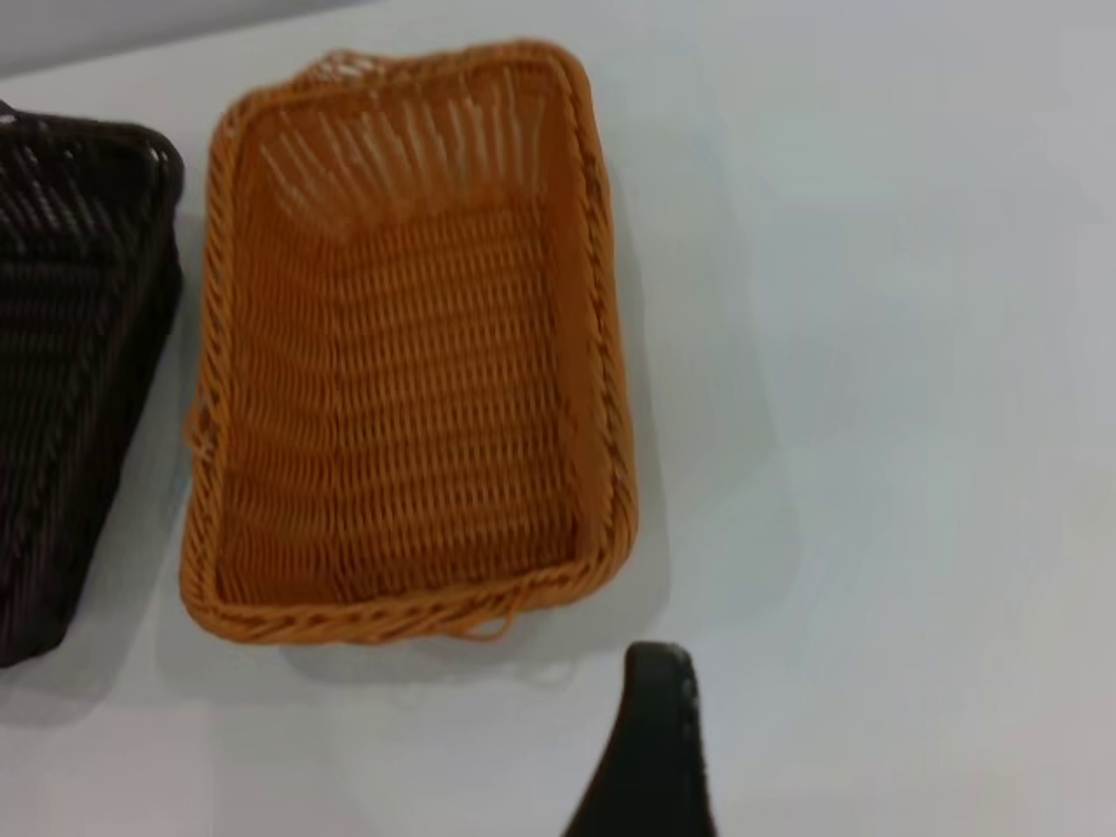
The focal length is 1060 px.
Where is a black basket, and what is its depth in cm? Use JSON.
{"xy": [91, 278], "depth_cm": 63.4}
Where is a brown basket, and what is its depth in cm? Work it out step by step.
Pixel: (412, 426)
Opposite edges: (203, 355), (617, 334)
Size in pixels = sqrt((617 - 203)**2 + (355 - 334)**2) = 415 px
Physical size ~ 19.7 cm
Depth = focal length * physical size / size in pixels = 1060 * 19.7 / 415 = 50.3 cm
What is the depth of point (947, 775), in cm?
44.9
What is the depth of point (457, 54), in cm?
55.3
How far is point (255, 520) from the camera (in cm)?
49.0
